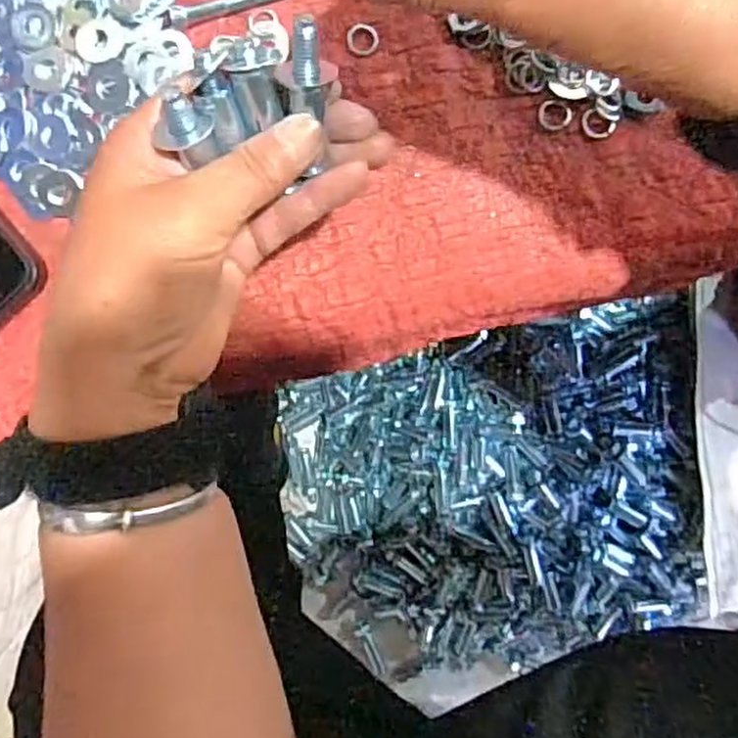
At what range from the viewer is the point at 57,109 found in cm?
32.3

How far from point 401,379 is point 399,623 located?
0.833 ft

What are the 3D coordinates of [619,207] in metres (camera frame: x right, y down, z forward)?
(0.111, -0.073, 0.323)

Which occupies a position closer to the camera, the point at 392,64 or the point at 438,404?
the point at 392,64

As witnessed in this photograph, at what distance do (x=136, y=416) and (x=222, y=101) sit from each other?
109 millimetres

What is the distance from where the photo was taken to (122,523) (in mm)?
238

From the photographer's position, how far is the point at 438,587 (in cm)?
77.1

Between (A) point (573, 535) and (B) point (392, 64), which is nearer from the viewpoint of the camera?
(B) point (392, 64)

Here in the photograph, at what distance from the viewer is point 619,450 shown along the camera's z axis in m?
0.688

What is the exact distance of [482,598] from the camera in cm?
76.5

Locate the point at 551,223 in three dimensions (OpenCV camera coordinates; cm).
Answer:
(8.2, -6.6, 32.6)

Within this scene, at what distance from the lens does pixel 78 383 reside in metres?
0.224

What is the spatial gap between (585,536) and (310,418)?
0.935ft

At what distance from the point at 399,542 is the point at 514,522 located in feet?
0.411

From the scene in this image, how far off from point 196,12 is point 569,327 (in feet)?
1.548

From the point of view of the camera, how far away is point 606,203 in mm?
324

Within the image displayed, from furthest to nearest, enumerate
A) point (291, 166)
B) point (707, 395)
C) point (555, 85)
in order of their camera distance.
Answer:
point (707, 395) > point (555, 85) > point (291, 166)

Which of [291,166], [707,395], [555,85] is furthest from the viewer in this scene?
[707,395]

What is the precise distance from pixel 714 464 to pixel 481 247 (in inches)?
19.27

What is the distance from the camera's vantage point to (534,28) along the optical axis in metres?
0.201

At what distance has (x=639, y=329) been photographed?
2.315 ft

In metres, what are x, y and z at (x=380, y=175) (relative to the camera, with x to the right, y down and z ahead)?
(0.005, -0.088, 0.322)

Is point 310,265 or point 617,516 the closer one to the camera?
point 310,265
